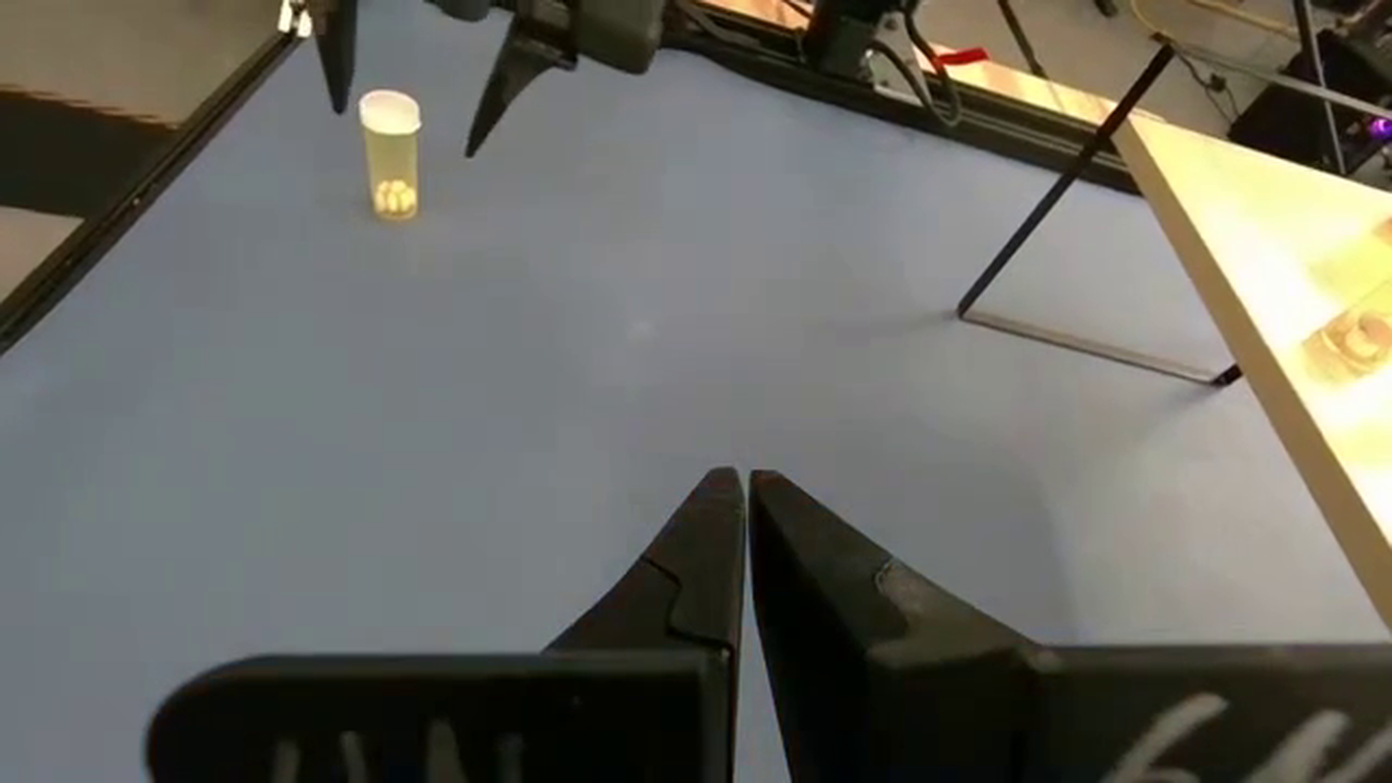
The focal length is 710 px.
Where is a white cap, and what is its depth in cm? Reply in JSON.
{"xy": [388, 109], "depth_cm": 33.6}
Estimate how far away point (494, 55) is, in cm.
49.8
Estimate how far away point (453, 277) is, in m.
0.361
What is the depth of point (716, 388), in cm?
36.0
